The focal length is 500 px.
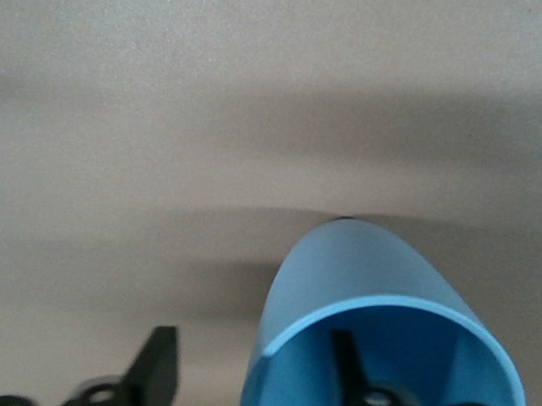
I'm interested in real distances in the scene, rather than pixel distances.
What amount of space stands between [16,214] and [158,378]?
138 millimetres

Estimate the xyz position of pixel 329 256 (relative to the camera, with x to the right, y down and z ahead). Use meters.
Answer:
(0.021, 0.019, 0.176)

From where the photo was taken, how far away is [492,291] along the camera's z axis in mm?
237

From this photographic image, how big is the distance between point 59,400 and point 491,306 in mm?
228

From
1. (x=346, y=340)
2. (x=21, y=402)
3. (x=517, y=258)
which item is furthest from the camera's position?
(x=517, y=258)

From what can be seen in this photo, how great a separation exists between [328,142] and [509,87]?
0.081m

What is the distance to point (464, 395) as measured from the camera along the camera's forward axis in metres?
0.162

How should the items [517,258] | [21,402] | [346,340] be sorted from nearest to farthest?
[21,402]
[346,340]
[517,258]

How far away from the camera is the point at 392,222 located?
0.754 feet

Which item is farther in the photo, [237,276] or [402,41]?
[237,276]

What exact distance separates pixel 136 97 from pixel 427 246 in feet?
0.490

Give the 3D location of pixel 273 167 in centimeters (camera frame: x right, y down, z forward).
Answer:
(0.1, -1.6, 22.5)

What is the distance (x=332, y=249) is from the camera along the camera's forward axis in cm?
18.5

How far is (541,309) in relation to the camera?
239 mm

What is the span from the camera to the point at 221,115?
220mm

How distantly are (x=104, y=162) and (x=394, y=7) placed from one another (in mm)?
144

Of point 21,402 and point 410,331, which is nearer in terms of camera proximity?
point 21,402

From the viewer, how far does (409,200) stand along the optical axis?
0.226 metres

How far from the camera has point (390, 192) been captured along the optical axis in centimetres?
22.6

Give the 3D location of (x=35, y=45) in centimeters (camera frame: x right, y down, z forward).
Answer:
(-10.2, -6.9, 21.5)

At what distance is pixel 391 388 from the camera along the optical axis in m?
0.126

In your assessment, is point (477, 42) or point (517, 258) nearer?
point (477, 42)

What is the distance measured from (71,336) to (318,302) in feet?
0.556
